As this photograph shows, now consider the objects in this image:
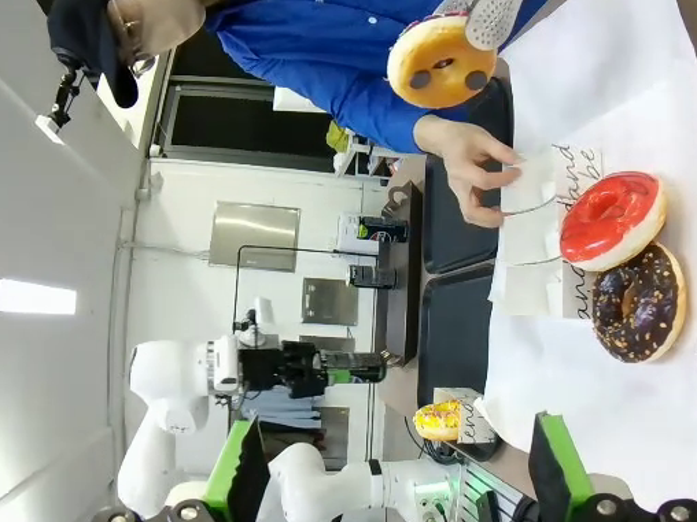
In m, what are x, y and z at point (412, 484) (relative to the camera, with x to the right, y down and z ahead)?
(0.142, 0.513, 1.055)

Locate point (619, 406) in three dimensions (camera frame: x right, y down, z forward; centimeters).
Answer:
(22.0, 11.7, 35.0)

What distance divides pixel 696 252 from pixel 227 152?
192.72 inches

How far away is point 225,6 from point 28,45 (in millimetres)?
3006

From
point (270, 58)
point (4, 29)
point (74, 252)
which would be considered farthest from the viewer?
point (74, 252)

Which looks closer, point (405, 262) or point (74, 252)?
point (405, 262)

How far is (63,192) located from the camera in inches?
134.79

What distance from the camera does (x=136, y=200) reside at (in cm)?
467.2

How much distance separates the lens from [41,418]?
10.074 ft

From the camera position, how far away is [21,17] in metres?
2.513

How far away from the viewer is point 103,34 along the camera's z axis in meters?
0.561

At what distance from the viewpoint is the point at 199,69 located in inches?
184.29

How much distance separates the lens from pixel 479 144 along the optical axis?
0.539 metres

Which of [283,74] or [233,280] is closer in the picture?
[283,74]

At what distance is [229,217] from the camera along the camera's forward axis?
4.774m

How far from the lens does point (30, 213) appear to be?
300.3cm

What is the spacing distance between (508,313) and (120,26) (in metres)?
0.614

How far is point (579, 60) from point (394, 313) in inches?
28.20

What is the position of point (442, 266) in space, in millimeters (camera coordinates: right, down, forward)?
(157, 9, 823)

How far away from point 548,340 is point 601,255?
0.575ft

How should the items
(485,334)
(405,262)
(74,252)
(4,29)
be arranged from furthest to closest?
(74,252), (4,29), (405,262), (485,334)

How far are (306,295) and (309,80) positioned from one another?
3.883m

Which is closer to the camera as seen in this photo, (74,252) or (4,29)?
(4,29)
